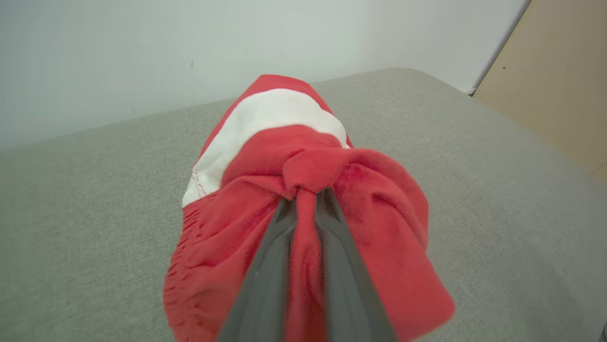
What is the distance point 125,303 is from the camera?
0.145 meters

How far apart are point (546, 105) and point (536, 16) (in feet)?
1.060

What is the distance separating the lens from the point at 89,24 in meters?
0.309

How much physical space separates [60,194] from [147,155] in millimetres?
80

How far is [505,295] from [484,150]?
0.231m

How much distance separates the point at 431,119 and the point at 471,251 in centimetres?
24.3

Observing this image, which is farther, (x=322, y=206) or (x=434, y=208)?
(x=434, y=208)

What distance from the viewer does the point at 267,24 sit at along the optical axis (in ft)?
1.449

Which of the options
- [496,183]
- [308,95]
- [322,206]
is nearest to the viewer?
[322,206]

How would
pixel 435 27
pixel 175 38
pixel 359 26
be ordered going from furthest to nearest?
pixel 435 27, pixel 359 26, pixel 175 38

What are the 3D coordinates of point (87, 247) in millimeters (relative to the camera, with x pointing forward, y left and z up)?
(165, 162, -50)

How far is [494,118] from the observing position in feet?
1.434

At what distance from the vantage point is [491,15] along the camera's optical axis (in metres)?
0.790

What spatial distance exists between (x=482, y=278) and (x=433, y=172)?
12.8cm

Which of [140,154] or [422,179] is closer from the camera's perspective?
[140,154]

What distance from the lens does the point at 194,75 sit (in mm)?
431

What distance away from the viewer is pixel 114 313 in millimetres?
140

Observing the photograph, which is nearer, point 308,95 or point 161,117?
point 308,95

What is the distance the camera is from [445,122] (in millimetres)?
378

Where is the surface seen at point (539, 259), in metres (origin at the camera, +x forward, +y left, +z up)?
(0.228, -0.255, -0.084)

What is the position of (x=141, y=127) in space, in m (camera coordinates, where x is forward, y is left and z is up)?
(0.279, 0.201, 0.067)

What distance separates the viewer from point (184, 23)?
1.217 feet

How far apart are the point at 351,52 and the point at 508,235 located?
540mm
